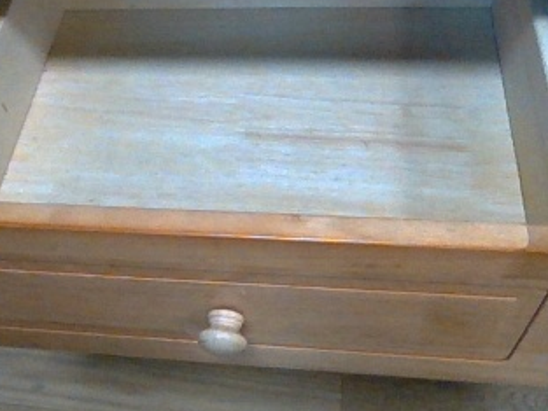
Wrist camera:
Any idea how far point <468, 347> is from point <396, 406> (metres)? 0.317 metres.
Can you measure point <431, 156> to point <466, 168> (metres)? 0.022 metres.
What's the camera's distance to point <86, 249> (metres)? 0.312 metres.
Point <466, 168> vs point <396, 406>: is the first one farther from the camera? Write 1 for yes and 0 for no. 0
Say the depth of point <424, 247>. [metres] 0.292 metres.
Find the distance between point <202, 404> and the camera. [metres] 0.661 metres.
